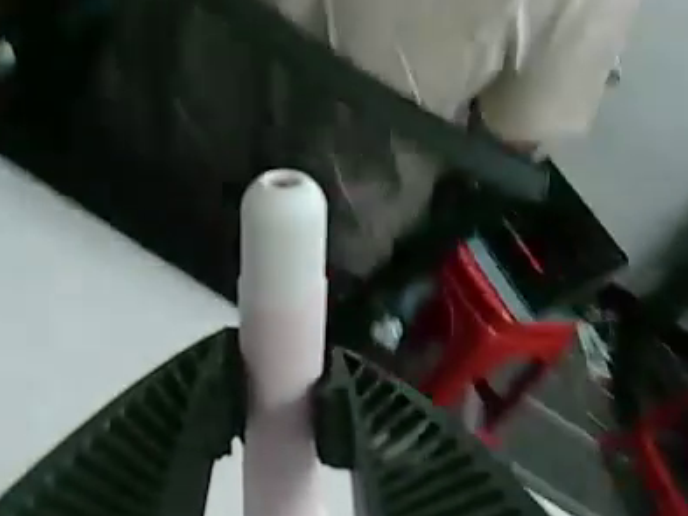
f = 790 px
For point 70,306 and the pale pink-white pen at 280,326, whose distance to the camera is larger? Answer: point 70,306
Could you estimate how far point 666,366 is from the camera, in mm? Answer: 2060mm
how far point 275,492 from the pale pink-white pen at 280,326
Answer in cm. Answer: 3cm
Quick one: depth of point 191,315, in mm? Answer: 509mm
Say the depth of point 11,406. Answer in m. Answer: 0.41m
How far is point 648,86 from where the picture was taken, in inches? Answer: 80in
